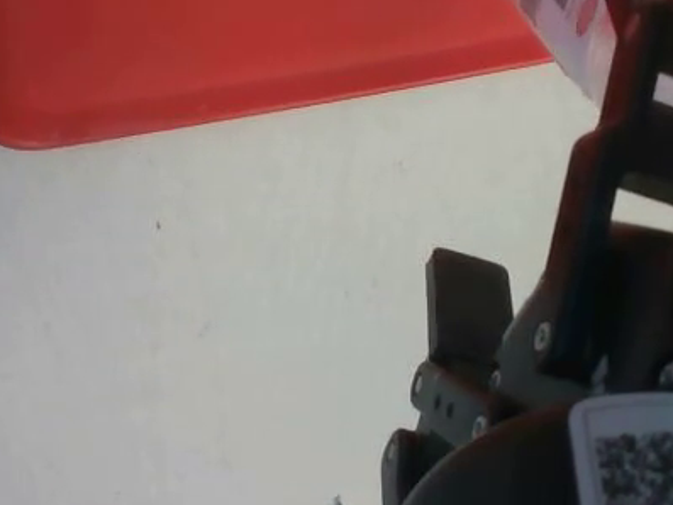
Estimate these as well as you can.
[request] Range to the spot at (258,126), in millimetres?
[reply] It's roughly 492 millimetres from the lens.
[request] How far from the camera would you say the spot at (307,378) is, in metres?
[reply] Around 0.635 metres.
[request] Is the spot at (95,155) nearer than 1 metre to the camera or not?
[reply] Yes.
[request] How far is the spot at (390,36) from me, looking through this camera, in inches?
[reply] The depth is 18.6 inches.
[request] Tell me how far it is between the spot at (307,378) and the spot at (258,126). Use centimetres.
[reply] I'd say 19.9 centimetres.
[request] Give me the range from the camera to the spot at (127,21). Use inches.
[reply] I'd estimate 17.1 inches.
